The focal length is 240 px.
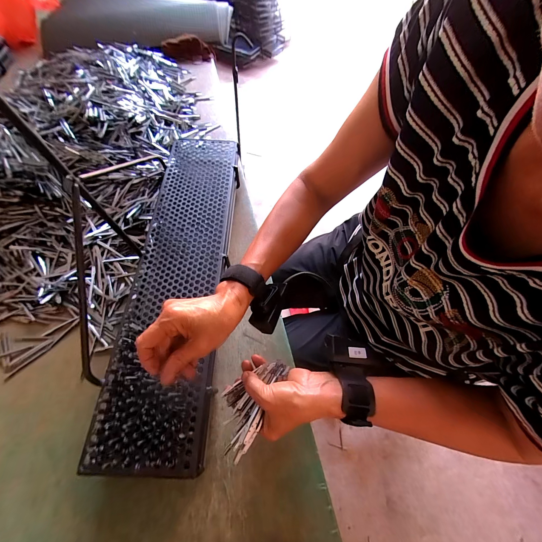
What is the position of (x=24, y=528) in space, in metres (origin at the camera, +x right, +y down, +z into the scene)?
(-0.326, 0.339, 0.318)

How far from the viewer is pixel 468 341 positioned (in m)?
0.242

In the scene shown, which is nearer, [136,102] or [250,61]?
[136,102]

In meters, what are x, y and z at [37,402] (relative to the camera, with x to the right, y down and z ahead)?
(-0.371, 0.207, 0.381)

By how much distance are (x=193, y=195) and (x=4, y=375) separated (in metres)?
0.437

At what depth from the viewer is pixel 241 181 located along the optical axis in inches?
23.12

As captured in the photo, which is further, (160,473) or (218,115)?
(218,115)

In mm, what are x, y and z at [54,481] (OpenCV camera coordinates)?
(-306, 296, 339)

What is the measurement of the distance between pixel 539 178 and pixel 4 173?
28.69 inches

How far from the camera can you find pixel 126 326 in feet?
1.160

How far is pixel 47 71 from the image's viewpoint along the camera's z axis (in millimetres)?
618

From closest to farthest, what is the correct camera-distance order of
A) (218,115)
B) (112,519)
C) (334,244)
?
(112,519), (334,244), (218,115)

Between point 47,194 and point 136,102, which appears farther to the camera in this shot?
point 136,102

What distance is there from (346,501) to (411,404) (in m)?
0.776

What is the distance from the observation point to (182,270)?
0.413m

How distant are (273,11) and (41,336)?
219.5 centimetres

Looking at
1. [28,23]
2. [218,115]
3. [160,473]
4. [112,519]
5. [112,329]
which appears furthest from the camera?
[28,23]

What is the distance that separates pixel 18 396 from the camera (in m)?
0.383

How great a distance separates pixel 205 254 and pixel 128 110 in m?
0.430

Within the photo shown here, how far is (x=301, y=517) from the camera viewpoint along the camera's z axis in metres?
0.319

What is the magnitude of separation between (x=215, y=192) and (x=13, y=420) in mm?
492

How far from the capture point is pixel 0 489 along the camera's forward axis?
1.095 feet

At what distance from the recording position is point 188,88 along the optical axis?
71.3 cm
